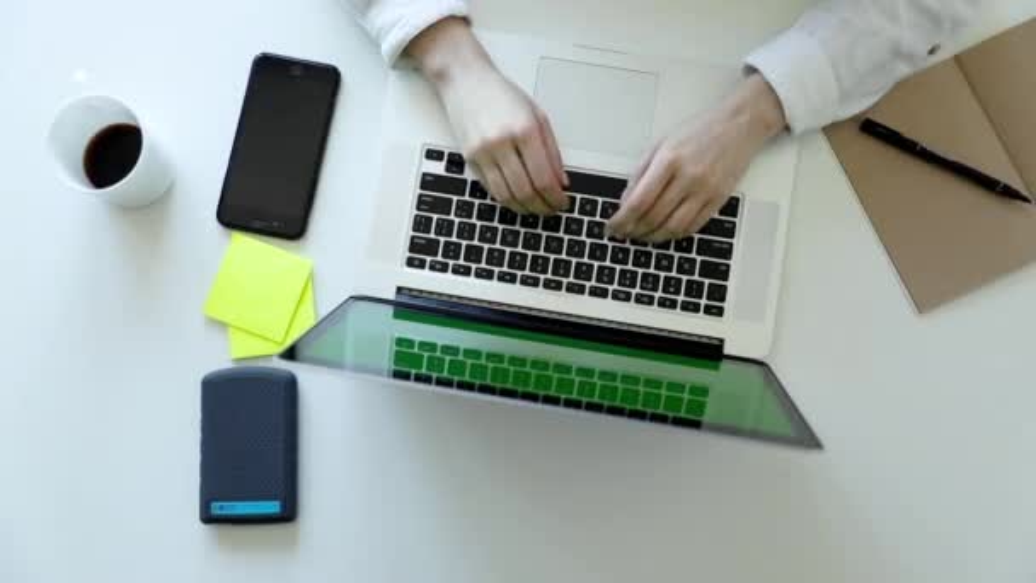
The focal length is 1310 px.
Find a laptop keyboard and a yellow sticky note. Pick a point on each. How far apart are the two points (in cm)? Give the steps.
Laptop keyboard: pixel (566, 244), depth ≈ 108.5 cm
Yellow sticky note: pixel (258, 288), depth ≈ 111.5 cm
Offset in the image plane ≈ 26.3 cm
Depth offset = 111.5 − 108.5 = 3.0 cm
Distance = √(offset in the image plane² + depth offset²) = √(26.3² + 3.0²) = 26.5 cm
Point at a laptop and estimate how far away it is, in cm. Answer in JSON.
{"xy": [578, 254], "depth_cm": 108.4}
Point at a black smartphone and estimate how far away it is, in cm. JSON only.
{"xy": [278, 147], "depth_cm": 112.9}
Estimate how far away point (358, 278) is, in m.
1.094
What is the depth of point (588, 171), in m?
1.095
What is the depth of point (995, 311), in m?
1.085
